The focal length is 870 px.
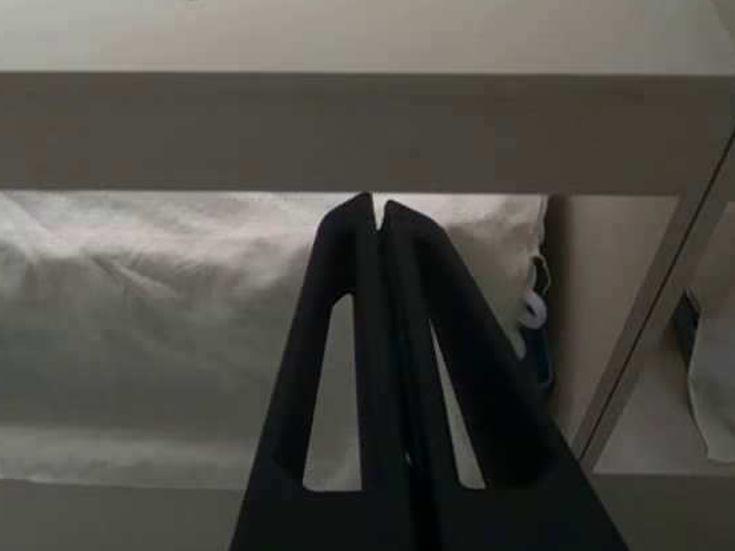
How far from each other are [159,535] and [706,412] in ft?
2.06

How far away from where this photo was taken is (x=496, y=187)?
56.3cm

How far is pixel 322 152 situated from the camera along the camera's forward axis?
1.740 feet

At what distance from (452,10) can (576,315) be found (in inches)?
15.10

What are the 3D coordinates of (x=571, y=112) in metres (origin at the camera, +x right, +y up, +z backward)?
(0.117, 0.094, -0.514)

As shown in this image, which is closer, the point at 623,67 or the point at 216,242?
the point at 623,67

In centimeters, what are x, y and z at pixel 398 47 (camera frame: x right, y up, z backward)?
(1.6, 13.1, -50.2)

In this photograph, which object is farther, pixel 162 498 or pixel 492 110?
pixel 162 498

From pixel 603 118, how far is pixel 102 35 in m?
0.30

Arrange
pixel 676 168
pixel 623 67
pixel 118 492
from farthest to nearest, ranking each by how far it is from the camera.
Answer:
pixel 118 492 > pixel 676 168 > pixel 623 67

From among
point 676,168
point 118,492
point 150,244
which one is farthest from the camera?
point 118,492

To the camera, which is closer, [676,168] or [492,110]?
[492,110]

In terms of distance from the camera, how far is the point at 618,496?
3.067 ft

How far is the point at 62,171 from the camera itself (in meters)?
0.54

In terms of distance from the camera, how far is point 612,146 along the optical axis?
539 millimetres

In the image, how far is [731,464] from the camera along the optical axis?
91.5cm

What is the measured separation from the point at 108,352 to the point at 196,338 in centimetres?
9.4

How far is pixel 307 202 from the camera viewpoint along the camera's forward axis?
2.723ft

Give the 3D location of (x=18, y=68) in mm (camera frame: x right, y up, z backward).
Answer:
(-199, 117, -478)

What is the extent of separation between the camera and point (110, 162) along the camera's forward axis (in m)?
0.53

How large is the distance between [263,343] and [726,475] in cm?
48.8

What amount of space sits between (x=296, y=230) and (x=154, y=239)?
0.453 ft

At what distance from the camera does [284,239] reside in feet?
2.67
